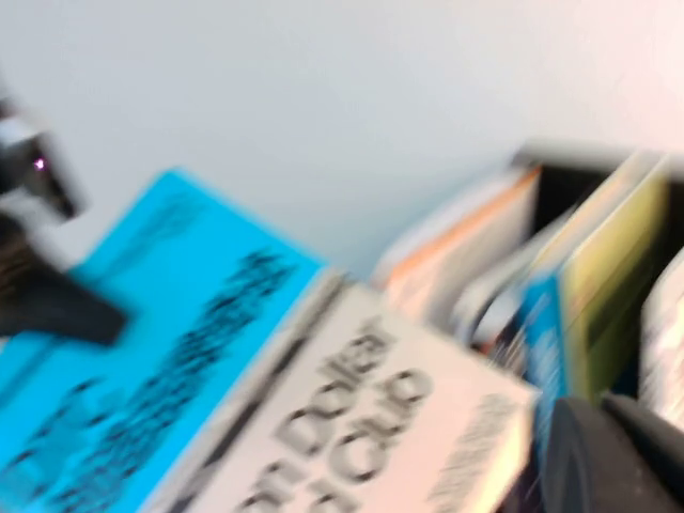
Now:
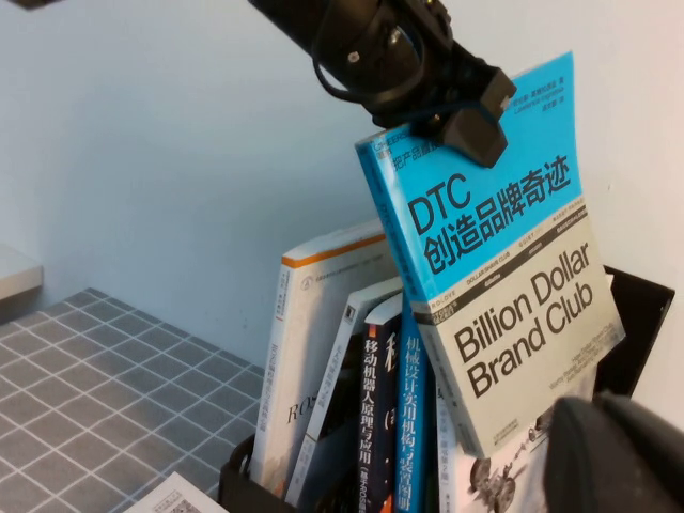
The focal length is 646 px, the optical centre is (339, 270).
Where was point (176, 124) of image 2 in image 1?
[246, 143]
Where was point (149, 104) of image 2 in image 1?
[215, 129]
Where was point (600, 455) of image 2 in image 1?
on the gripper
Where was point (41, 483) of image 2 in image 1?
out of view
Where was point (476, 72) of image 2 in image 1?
moved
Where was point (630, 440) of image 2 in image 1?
on the gripper
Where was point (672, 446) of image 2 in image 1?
on the gripper
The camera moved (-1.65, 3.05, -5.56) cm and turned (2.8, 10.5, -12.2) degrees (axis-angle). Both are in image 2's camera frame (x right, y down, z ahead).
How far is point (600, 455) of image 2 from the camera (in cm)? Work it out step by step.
In image 1: it moves with the camera, so can't triangulate
Estimated depth ≈ 9.3 cm
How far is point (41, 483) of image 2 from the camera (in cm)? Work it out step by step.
In image 1: out of view, so can't triangulate
Estimated depth ≈ 58.3 cm
